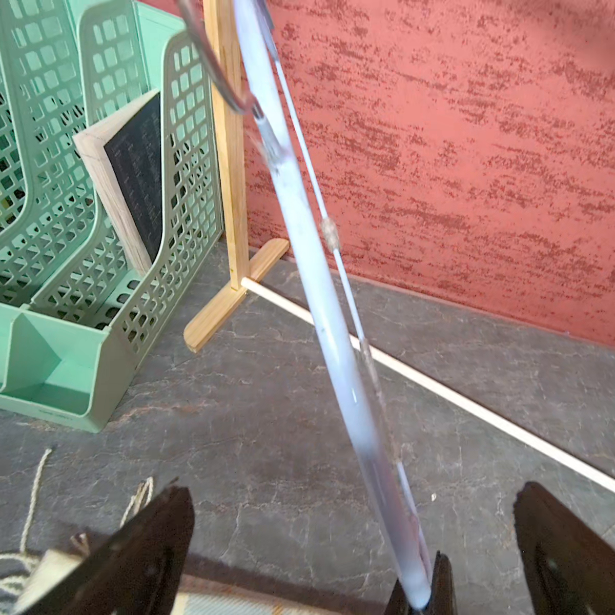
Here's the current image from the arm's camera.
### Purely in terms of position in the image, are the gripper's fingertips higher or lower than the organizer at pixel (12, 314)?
lower

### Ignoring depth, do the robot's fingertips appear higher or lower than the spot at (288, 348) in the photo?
lower

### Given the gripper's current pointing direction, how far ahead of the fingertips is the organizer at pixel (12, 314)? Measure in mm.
233

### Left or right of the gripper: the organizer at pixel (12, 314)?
left

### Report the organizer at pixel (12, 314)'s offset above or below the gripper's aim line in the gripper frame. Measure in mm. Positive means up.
-72

